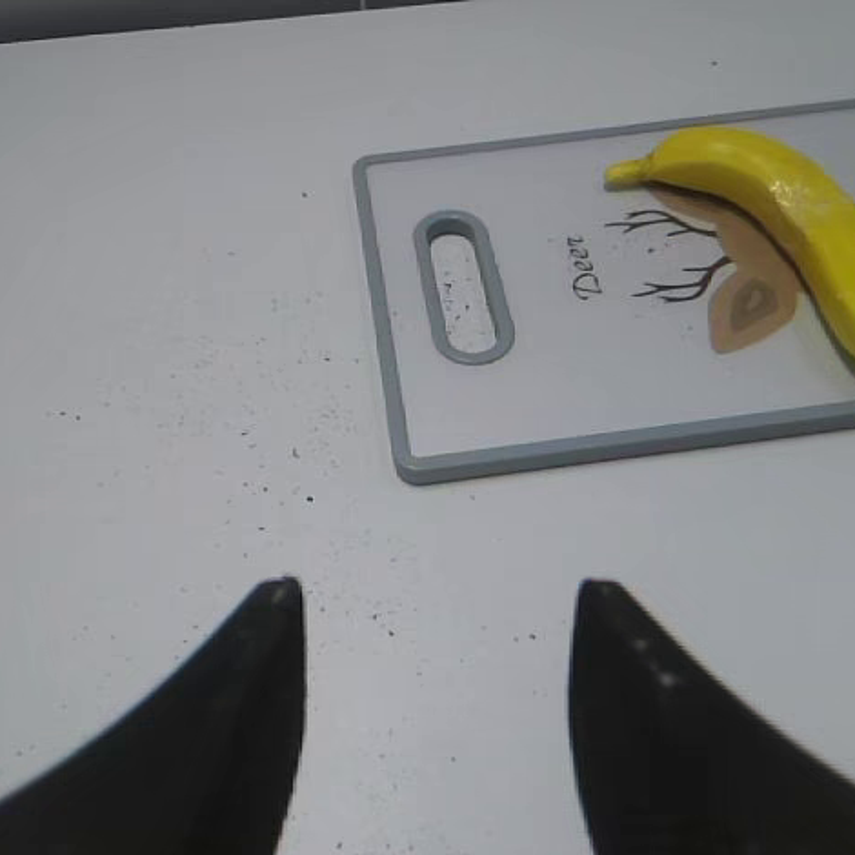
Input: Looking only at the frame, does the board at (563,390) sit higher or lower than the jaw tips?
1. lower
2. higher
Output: 2
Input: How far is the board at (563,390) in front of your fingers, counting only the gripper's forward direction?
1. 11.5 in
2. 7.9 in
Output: 1
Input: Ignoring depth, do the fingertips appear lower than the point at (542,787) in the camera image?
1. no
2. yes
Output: 1
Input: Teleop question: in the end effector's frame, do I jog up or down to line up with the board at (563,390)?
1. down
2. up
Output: 1
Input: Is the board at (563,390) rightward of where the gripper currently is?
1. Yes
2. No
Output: 1
